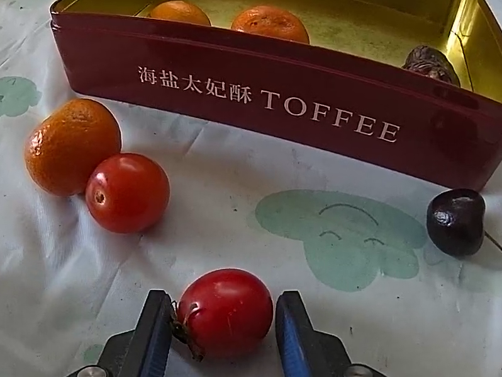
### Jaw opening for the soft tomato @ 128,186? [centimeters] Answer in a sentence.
Edge to edge, the soft tomato @ 128,186 spans 3.1 cm.

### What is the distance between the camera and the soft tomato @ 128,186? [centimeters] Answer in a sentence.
From the look of it, the soft tomato @ 128,186 is 13.1 cm from the camera.

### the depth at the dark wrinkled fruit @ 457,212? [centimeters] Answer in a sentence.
Along the camera's viewing axis, the dark wrinkled fruit @ 457,212 is 13.0 cm out.

